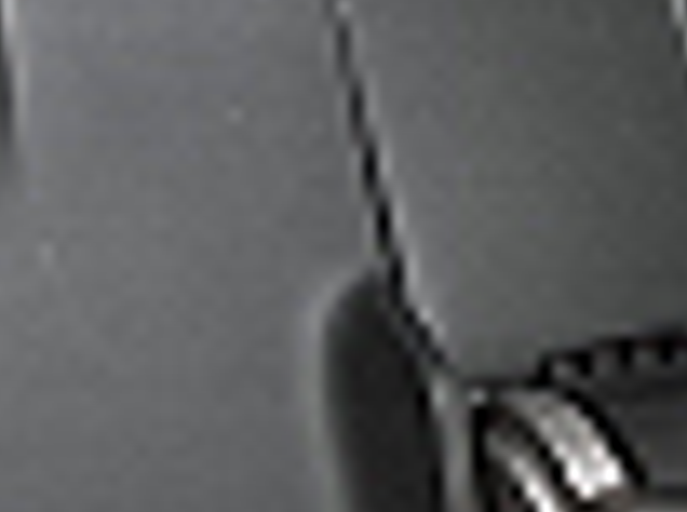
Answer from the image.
Which sits closer to the camera, the spot at pixel (518, 357) or the spot at pixel (424, 451), in this frame? Reply in plain English. -> Of the spot at pixel (518, 357) and the spot at pixel (424, 451), the shallower in depth is the spot at pixel (424, 451).
Less than 200mm from the camera: is that where the spot at pixel (127, 235) is? Return a boolean. -> false
For this image, determine the depth of the spot at pixel (424, 357). Reply in plain English. -> The camera is separated from the spot at pixel (424, 357) by 412mm.
What's the distance to the spot at pixel (356, 249) from the camera position? Reply in plain English. -> Along the camera's viewing axis, the spot at pixel (356, 249) is 449mm out.
How far is the spot at pixel (154, 330) from me, looking through this camera? Reply in plain English. -> The distance between the lens and the spot at pixel (154, 330) is 430mm.
